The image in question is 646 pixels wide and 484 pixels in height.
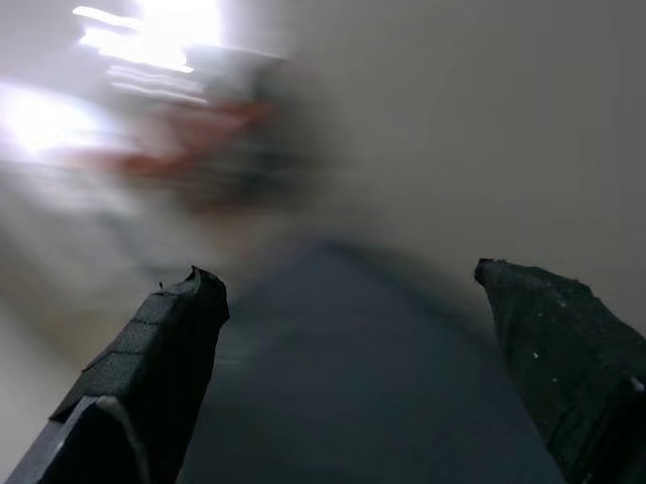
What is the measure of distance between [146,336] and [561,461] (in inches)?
3.04

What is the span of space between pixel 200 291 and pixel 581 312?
0.243 feet

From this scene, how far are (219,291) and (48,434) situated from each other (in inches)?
1.91

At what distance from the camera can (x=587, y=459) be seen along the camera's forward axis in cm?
6.7

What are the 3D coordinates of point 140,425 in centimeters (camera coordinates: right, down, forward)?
(-3.0, 2.9, 6.5)

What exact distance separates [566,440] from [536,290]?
0.088 feet

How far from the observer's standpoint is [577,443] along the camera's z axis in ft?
0.228

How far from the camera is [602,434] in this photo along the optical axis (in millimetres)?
64

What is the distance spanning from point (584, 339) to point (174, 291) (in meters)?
0.076

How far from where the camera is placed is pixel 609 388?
0.205 ft

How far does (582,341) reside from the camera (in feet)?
0.224

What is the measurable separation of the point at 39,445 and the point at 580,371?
0.082m

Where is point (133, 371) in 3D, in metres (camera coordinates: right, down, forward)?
(-0.030, 0.020, 0.064)

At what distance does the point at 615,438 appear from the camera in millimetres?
63

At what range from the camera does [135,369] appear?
2.53 inches

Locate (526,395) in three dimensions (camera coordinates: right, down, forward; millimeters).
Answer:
(42, 32, 87)

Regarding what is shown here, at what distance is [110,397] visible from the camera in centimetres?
6.0

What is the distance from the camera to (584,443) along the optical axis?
0.222 ft
